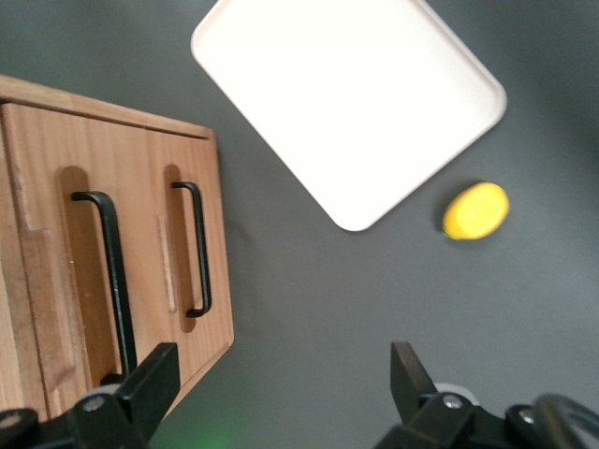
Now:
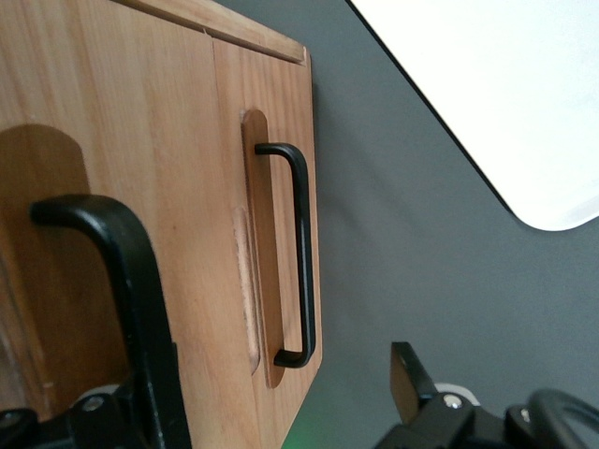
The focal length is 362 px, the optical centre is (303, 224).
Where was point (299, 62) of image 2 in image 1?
[205, 138]
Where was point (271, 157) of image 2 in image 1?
[182, 190]
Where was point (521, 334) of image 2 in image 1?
[355, 302]
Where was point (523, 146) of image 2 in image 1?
[336, 183]
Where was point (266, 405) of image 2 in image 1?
[181, 342]
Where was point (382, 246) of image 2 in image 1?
[266, 251]
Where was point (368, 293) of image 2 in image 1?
[260, 285]
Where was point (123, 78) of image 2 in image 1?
[104, 149]
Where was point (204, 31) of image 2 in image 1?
[143, 127]
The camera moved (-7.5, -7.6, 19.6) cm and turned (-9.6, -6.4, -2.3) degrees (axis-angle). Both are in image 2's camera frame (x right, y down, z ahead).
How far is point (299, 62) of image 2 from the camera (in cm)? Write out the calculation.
Same point in image 1: (205, 138)
Lens distortion: small
With the camera's turn undone = (205, 138) rotated by (9.6, 6.4, 2.3) degrees = (248, 70)
Disparity in x = 248 - 299 = -51 px
Pixels from centre = 248 - 303 = -55 px
Depth = (focal length * move right - pixels from centre * move ahead) / disparity = (362 * (-7.5) - (-55) * 19.6) / (-51) = (-2715 - (-1078)) / (-51) = -1637 / (-51) = 32.1 cm
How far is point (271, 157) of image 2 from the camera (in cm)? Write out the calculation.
Same point in image 1: (182, 190)
Lens distortion: small
With the camera's turn undone = (182, 190) rotated by (9.6, 6.4, 2.3) degrees = (225, 125)
Disparity in x = 225 - 271 = -46 px
Pixels from centre = 225 - 303 = -78 px
Depth = (focal length * move right - pixels from centre * move ahead) / disparity = (362 * (-7.5) - (-78) * 19.6) / (-46) = (-2715 - (-1528.8)) / (-46) = -1186.2 / (-46) = 25.8 cm
